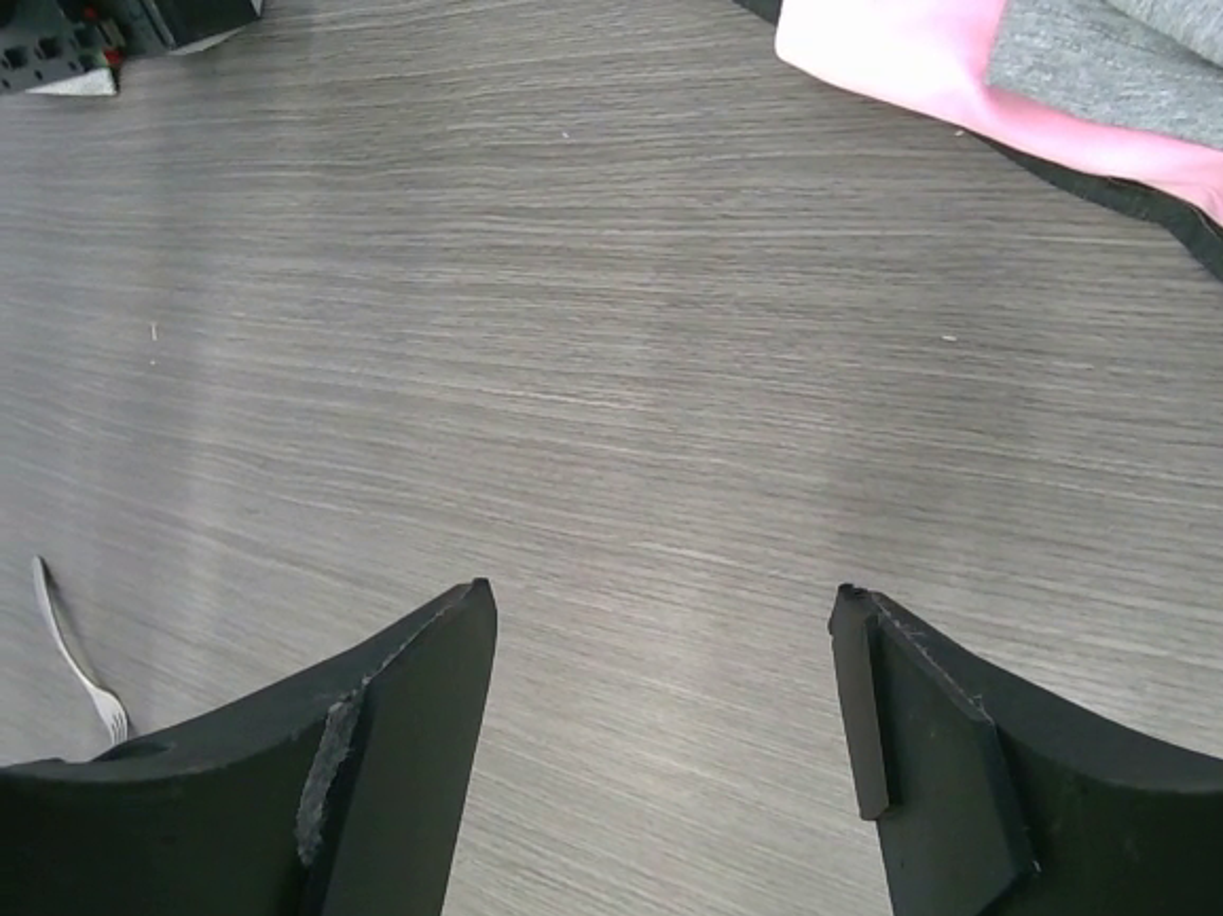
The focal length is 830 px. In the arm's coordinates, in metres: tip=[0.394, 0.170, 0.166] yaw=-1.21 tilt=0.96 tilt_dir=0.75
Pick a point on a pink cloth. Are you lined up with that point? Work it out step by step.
Pink cloth: at (915, 53)
Where the gripper would land if it went straight down: (882, 556)
Error right in the image ≈ 0.017 m
Error up in the image ≈ 0.151 m
Image right, in the arm's axes = (cos(yaw), sin(yaw)) = (cos(-1.21), sin(-1.21)) = (0.353, -0.936)
Image up, in the arm's axes = (-sin(yaw), cos(yaw)) = (0.936, 0.353)
Move = error right × image right + error up × image up = 0.017 × (0.353, -0.936) + 0.151 × (0.936, 0.353) = (0.147, 0.037) m
Target = tip + move = (0.394, 0.170) + (0.147, 0.037) = (0.541, 0.207) m
Length of the move = √(0.147² + 0.037²) = 0.152 m
Lined up (within 0.02 m)? 0.152 ≥ 0.02, so no
